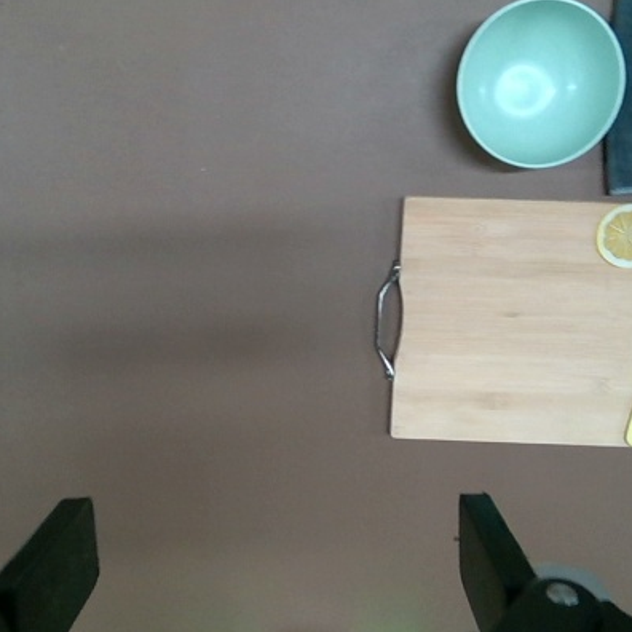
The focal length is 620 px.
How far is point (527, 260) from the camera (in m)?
0.568
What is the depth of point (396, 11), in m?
0.533
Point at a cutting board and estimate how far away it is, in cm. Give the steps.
Position in the image: (527, 334)
Edge pixels: (570, 444), (579, 204)
Span in the image = √((579 − 570)² + (444 − 204)²) = 240 px
True span ≈ 23.5 cm
Depth = focal length × true span ÷ span in the image = 620 × 23.5 ÷ 240 = 60.7 cm
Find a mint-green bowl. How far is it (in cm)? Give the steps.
Position in the image: (541, 71)
Edge pixels: (457, 81), (624, 81)
Span in the image = 624 − 457 = 167 px
True span ≈ 13.3 cm
Depth = focal length × true span ÷ span in the image = 620 × 13.3 ÷ 167 = 49.4 cm
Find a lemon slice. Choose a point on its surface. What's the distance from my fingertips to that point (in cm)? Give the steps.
Where the fingertips would meet: at (278, 505), depth ≈ 16.4 cm
Lemon slice: at (629, 233), depth ≈ 55.7 cm
Forward = object depth − fingertip depth = 55.7 − 16.4 = 39.3 cm
Right of the fingertips ≈ 29.2 cm
Down from the fingertips ≈ -10.2 cm
Total distance = √(forward² + right² + down²) = √(39.3² + 29.2² + (-10.2)²) = 50.0 cm
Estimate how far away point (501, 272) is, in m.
0.571
